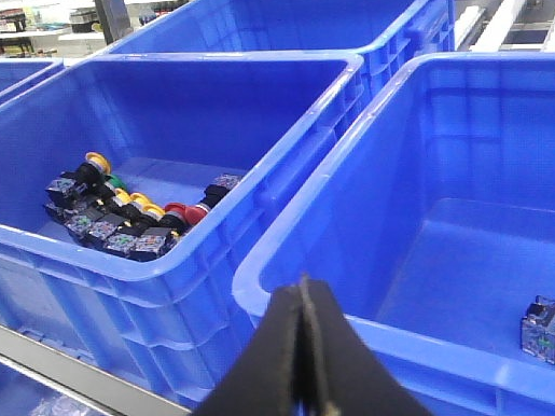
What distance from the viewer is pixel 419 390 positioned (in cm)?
24.9

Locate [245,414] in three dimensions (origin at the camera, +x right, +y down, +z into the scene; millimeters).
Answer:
(-4, 26, 70)

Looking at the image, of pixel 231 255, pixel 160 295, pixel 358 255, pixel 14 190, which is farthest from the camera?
pixel 14 190

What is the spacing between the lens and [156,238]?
1.928 ft

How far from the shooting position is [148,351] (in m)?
0.407

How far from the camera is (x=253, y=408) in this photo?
72 millimetres

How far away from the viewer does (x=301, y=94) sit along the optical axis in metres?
0.571

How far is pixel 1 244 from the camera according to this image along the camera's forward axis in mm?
412

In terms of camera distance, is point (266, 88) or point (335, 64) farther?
point (266, 88)

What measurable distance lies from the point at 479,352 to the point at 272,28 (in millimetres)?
799

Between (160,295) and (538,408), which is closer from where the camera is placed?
(538,408)

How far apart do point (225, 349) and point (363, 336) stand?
17.0cm

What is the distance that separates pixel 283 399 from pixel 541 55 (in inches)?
17.37

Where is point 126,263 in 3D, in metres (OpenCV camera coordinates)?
(-0.093, 0.034, 0.335)

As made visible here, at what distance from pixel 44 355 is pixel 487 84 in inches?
18.19

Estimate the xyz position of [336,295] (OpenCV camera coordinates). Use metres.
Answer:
(0.043, 0.064, 0.389)

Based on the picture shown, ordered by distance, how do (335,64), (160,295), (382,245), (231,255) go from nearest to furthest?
(160,295)
(231,255)
(382,245)
(335,64)

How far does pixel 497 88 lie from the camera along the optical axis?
0.458 meters

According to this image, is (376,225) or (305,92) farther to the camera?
(305,92)

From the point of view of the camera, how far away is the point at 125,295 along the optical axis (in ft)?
1.141

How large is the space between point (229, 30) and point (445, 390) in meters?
0.831

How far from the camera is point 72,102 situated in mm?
720

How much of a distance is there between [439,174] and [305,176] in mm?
178
